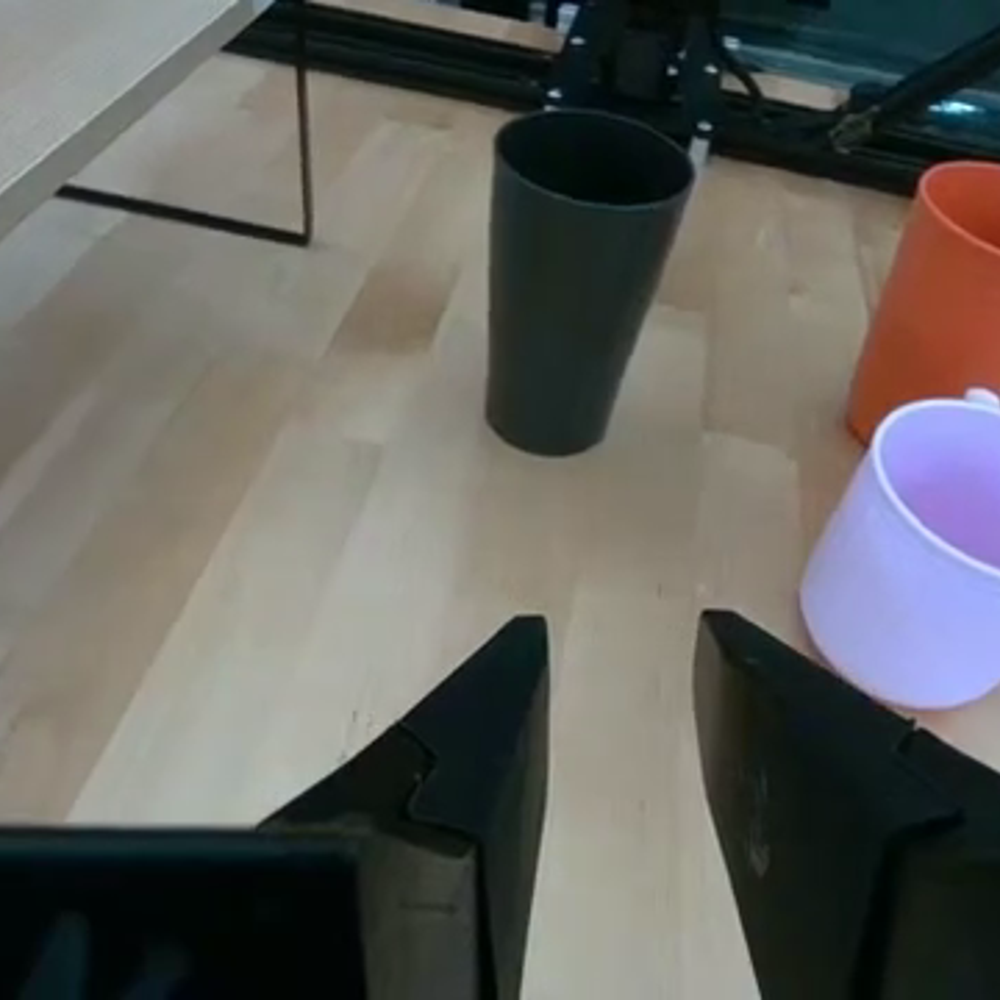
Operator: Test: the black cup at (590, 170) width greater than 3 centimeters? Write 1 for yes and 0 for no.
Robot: 1
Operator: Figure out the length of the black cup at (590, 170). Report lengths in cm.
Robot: 14.3 centimeters
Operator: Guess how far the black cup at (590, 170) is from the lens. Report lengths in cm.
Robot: 37.3 centimeters
